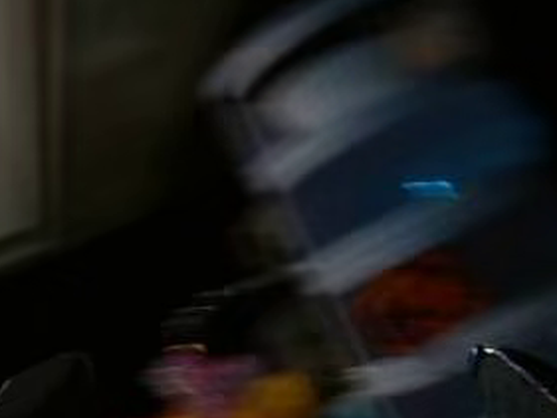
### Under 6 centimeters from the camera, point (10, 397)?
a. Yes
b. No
b

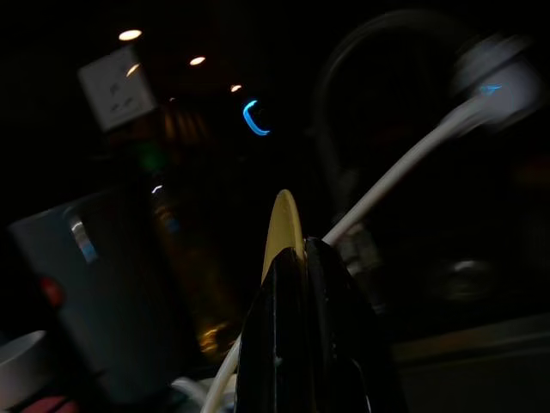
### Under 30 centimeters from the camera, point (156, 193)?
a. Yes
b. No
b

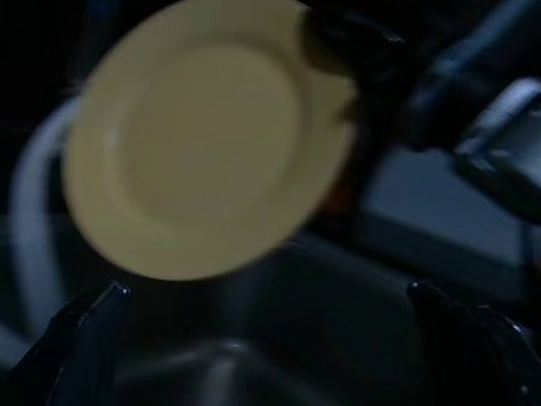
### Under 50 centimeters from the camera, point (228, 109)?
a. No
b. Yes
b

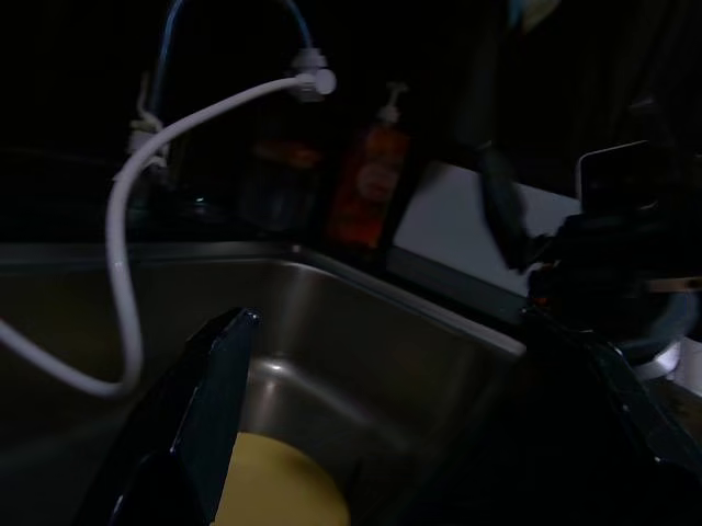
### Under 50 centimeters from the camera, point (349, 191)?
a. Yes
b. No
b

